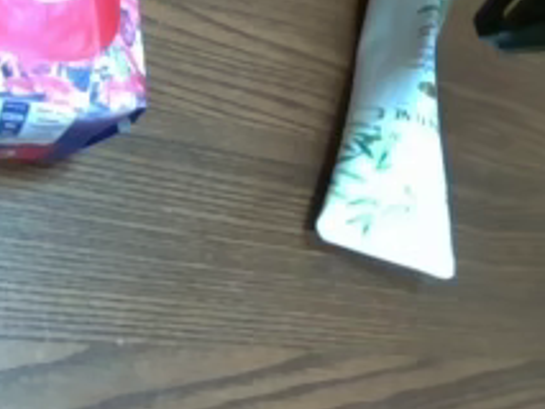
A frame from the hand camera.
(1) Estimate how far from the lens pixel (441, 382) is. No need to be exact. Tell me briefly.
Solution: The camera's distance to pixel (441, 382) comes out to 17 inches.
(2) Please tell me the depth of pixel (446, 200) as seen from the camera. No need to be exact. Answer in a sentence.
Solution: Seen from the camera, pixel (446, 200) lies at a depth of 17 inches.
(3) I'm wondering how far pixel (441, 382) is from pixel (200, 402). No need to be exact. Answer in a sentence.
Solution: Taking depth into account, pixel (200, 402) and pixel (441, 382) are 5 inches apart.
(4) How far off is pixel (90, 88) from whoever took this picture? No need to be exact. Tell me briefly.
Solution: The camera's distance to pixel (90, 88) comes out to 11 inches.
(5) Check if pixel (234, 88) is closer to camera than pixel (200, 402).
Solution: Nope.
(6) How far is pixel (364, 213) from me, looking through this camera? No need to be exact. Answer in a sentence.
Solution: The estimated depth of pixel (364, 213) from the camera is 16 inches.
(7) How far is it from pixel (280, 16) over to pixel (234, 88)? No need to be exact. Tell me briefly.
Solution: The distance of pixel (280, 16) from pixel (234, 88) is about 2 inches.
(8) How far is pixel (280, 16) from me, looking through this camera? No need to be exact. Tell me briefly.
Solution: Looking through the camera, pixel (280, 16) is about 17 inches away.
